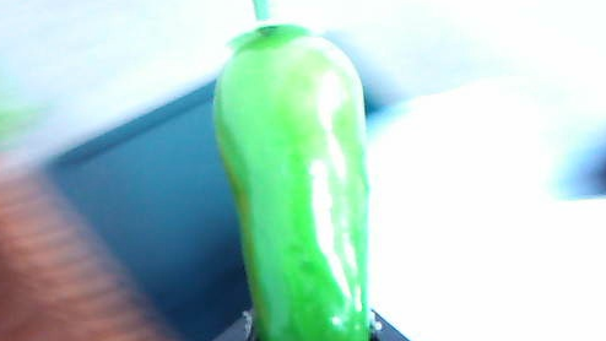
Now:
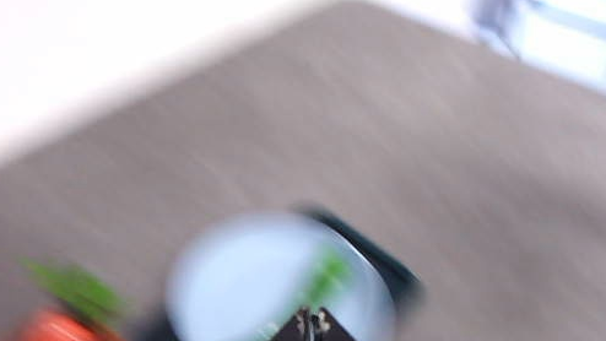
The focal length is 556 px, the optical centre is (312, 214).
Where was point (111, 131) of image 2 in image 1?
out of view
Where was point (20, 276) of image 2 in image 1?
out of view
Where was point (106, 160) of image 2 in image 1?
out of view
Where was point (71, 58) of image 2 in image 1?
out of view
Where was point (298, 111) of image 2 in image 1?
out of view
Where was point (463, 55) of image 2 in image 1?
out of view
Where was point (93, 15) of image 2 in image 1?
out of view
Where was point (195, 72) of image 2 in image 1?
out of view
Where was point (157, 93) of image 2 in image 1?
out of view
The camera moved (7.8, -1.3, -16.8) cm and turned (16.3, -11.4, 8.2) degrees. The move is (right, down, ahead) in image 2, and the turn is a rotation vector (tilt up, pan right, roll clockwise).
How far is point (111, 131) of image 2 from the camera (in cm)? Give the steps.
Match in image 1: out of view, so can't triangulate
Estimated depth ~ 77.1 cm
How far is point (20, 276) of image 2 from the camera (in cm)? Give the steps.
Match in image 1: out of view, so can't triangulate
Estimated depth ~ 59.1 cm
